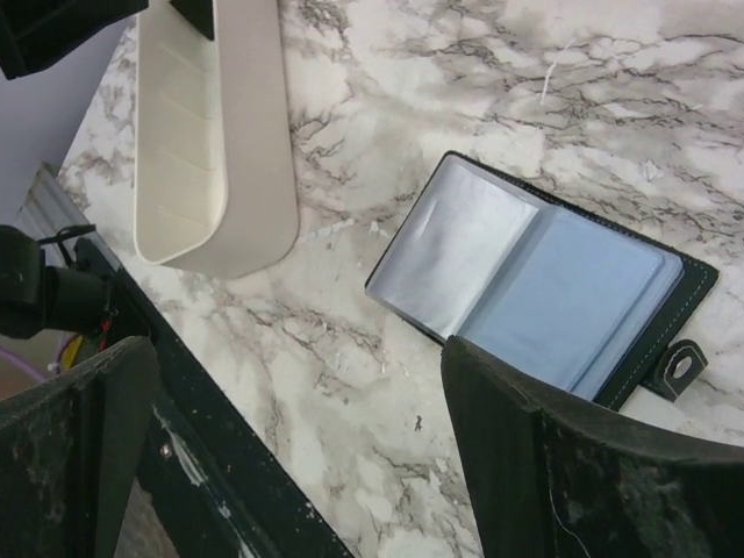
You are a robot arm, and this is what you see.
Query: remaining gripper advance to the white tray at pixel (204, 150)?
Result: About 30.5 centimetres
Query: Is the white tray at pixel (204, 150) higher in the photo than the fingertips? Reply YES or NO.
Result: YES
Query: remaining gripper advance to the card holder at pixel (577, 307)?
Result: About 6.9 centimetres
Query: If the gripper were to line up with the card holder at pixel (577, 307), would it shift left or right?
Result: Right
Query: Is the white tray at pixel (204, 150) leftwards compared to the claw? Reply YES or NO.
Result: YES
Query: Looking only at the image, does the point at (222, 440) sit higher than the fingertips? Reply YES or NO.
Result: NO
